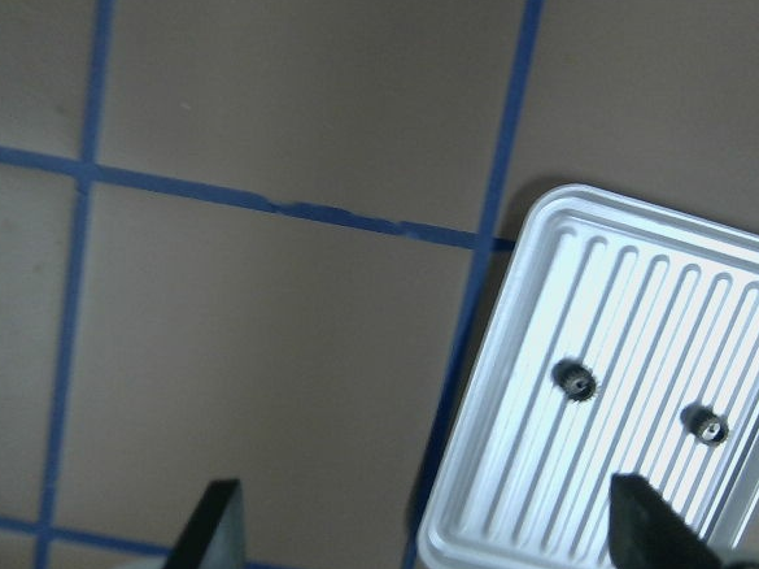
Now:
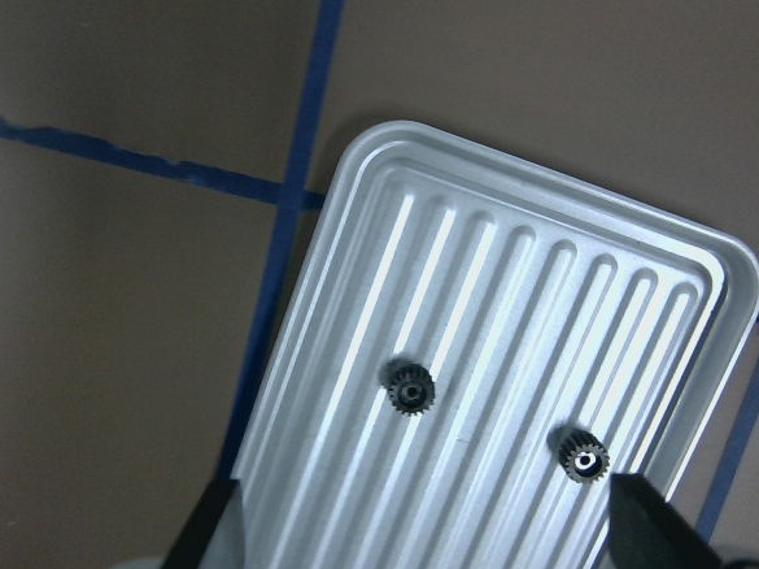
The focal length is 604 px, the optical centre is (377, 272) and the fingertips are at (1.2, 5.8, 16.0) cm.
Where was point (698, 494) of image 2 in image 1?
out of view
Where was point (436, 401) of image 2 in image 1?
[596, 391]
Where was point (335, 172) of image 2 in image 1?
[522, 225]
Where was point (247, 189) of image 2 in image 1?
[450, 239]
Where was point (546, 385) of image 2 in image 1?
[678, 375]
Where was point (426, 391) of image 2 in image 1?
[590, 384]
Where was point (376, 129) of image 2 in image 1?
[552, 191]
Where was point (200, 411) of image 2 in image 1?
[414, 409]
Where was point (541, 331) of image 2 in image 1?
[674, 334]
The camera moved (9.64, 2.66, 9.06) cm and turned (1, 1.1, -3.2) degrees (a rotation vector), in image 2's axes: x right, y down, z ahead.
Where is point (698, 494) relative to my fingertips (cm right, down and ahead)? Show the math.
Match in image 1: out of view, so can't triangulate
Estimated depth ≈ 30.1 cm
Right of the camera = (x - centre x) · depth / focal length = (698 - 377) · 30.1 / 604 = 16.0 cm
Down from the camera = (y - centre y) · depth / focal length = (494 - 272) · 30.1 / 604 = 11.1 cm
From the fingertips = (right, down, depth) - fingertips = (16.0, 11.1, 30.1) - (1.2, 5.8, 16.0) = (14.8, 5.3, 14.1) cm
Would the fingertips close on that exact spot? no
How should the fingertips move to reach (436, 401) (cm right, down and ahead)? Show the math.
Match in image 1: (596, 391)
Lens distortion: small
Without the rotation = (596, 391) rotated by (-1, -1.1, 3.2) degrees = (577, 413)
Shift in x = 577 - 436 = 141 px
Pixels from centre = 577 - 377 = 200 px
Depth = (focal length · move right - pixels from centre · move ahead) / shift = (604 · 9.64 - 200 · 9.06) / 141 = (5822.56 - 1812) / 141 = 4010.56 / 141 = 28.4 cm
Right of the camera = (x - centre x) · depth / focal length = (436 - 377) · 28.4 / 604 = 2.8 cm
Down from the camera = (y - centre y) · depth / focal length = (401 - 272) · 28.4 / 604 = 6.1 cm
From the fingertips = (right, down, depth) - fingertips = (2.8, 6.1, 28.4) - (1.2, 5.8, 16.0) = (1.6, 0.3, 12.4) cm
Would the fingertips close on that exact spot? no
